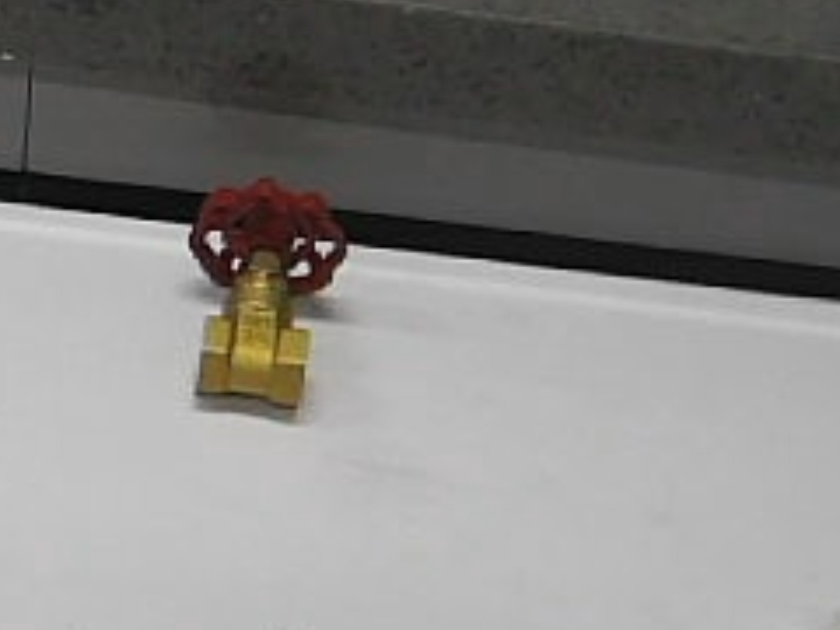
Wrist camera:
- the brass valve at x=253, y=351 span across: 1.3 inches.
